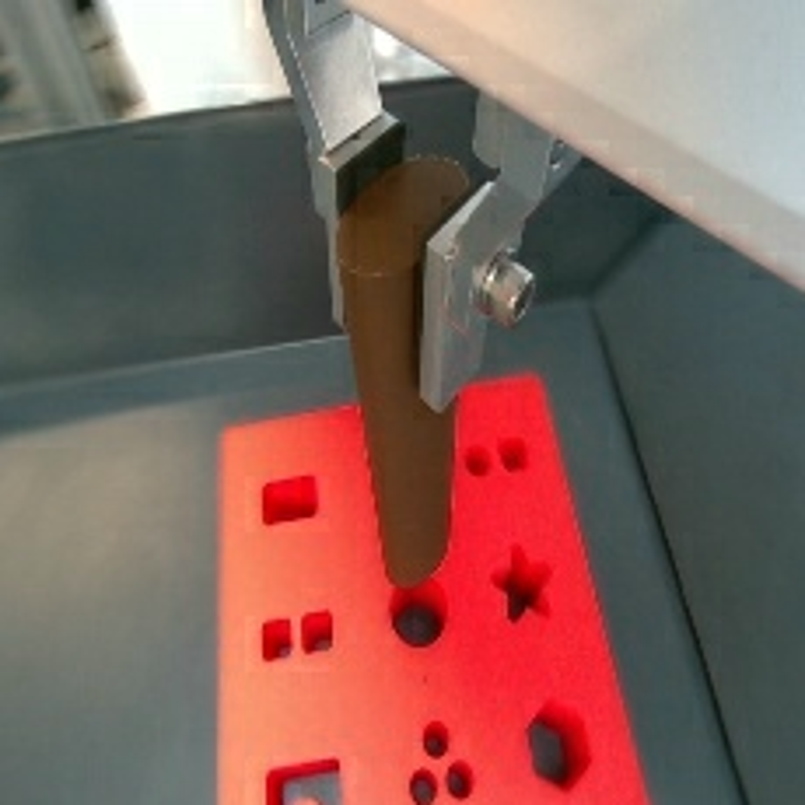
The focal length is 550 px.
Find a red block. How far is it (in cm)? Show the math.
Position in the image: (467, 726)
Edge pixels: (217, 679), (600, 614)
Size in pixels = sqrt((600 - 217)^2 + (679 - 614)^2) = 388 px
Actual size: about 23.0 cm
Distance from the camera = focal length * actual size / size in pixels = 550 * 23.0 / 388 = 32.6 cm
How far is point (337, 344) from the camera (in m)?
0.47
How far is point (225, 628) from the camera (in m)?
0.33
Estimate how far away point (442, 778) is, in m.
0.30
